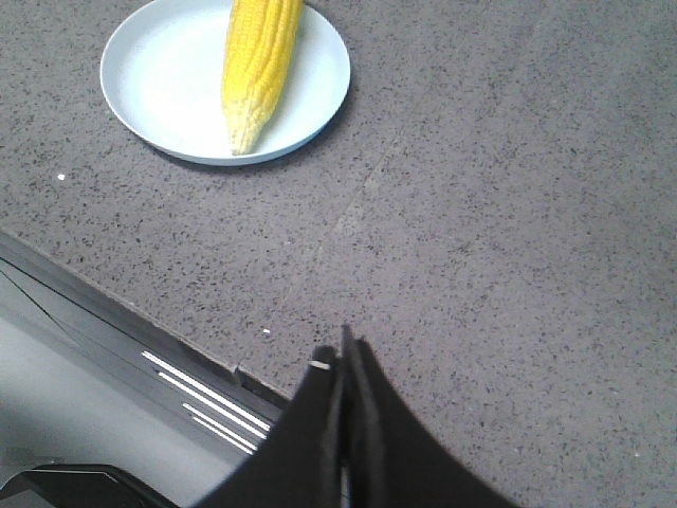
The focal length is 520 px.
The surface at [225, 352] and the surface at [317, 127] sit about 17.0cm from each other.
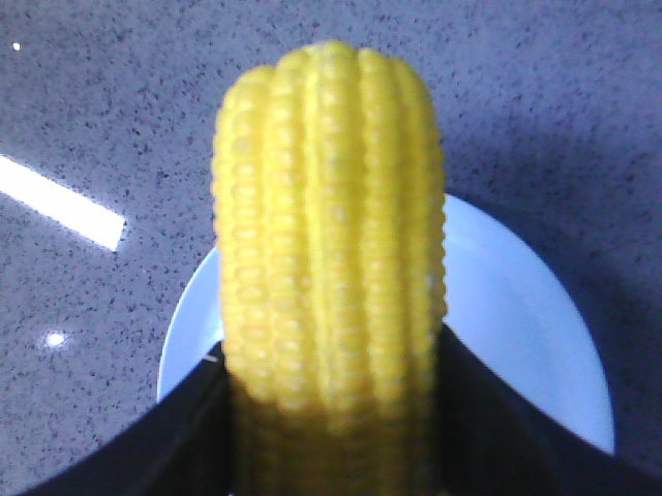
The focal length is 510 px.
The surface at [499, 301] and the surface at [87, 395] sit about 21.7cm from each other.
